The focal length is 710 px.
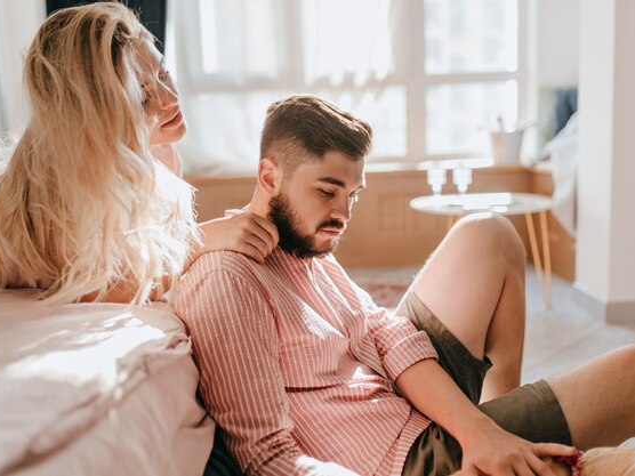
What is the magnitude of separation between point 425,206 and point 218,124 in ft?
5.69

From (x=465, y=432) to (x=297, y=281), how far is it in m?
0.39

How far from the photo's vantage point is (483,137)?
4.53 metres

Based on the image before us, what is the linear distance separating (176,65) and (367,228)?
60.6 inches

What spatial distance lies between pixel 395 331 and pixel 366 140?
0.36m

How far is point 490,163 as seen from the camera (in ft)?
14.0

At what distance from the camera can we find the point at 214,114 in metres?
4.36

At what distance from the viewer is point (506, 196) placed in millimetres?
3407

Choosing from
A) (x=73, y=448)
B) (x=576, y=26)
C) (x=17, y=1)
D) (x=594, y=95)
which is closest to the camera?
(x=73, y=448)

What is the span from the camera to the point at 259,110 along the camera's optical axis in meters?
4.35

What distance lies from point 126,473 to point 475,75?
13.6 feet

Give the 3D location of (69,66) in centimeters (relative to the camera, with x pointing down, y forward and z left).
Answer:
(-25, 104, 36)

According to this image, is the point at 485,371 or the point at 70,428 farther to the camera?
the point at 485,371

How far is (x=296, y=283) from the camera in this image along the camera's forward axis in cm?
126

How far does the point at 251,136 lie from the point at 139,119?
10.9 ft

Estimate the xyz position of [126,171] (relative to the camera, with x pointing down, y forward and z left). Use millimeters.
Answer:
(-96, 1030, 278)

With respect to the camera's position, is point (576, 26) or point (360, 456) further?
point (576, 26)

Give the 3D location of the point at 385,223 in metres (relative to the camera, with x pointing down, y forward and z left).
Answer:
(-0.09, 4.22, -0.41)

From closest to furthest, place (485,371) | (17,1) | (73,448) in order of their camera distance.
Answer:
(73,448) < (485,371) < (17,1)

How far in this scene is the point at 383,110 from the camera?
14.6ft

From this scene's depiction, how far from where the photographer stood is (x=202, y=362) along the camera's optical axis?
0.97 m

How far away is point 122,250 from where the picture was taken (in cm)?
105

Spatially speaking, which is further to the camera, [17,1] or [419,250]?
[419,250]
